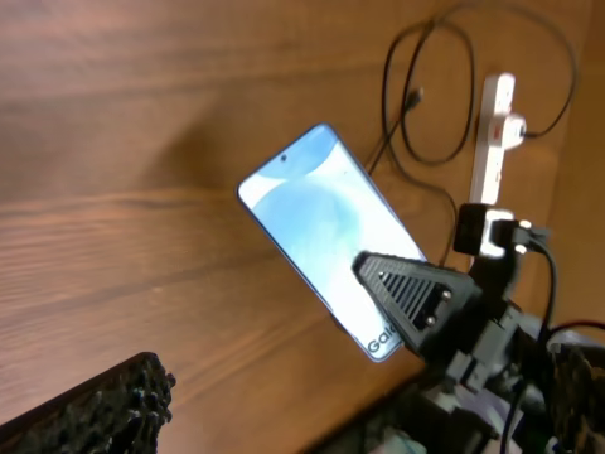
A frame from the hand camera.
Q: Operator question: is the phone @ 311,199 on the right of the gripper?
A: no
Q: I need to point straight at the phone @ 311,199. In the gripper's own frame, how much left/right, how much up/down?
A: left by 3.4 centimetres, then down by 2.7 centimetres
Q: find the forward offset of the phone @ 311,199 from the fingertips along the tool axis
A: 17.2 centimetres
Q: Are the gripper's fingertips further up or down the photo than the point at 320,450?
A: up
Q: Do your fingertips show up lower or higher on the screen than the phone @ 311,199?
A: lower
